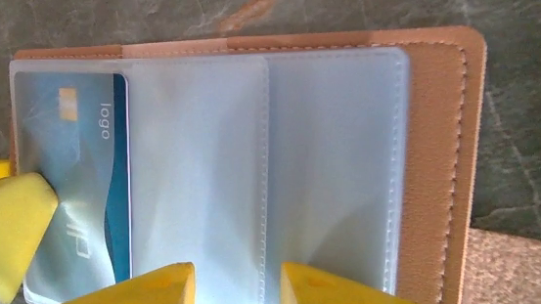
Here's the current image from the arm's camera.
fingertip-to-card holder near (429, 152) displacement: right by 1.6 inches, up by 1.4 inches, forward by 0.1 inches
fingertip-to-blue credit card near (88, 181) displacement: left by 2.0 inches, up by 0.1 inches, forward by 1.6 inches
